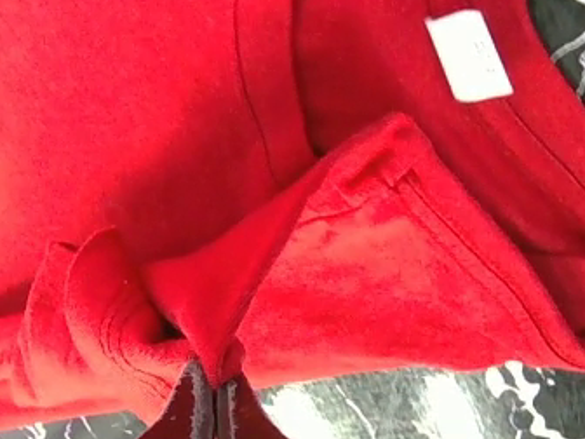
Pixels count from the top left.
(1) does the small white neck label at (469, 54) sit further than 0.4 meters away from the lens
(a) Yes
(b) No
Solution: (b)
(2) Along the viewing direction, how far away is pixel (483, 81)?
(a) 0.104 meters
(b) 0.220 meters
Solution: (b)
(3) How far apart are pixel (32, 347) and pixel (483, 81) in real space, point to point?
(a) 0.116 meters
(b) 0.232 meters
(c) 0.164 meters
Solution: (b)
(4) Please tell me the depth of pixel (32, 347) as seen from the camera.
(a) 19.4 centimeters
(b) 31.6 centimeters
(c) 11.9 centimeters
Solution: (b)
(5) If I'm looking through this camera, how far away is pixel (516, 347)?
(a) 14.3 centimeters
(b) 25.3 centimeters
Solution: (b)
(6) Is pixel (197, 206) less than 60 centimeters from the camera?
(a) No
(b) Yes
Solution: (b)
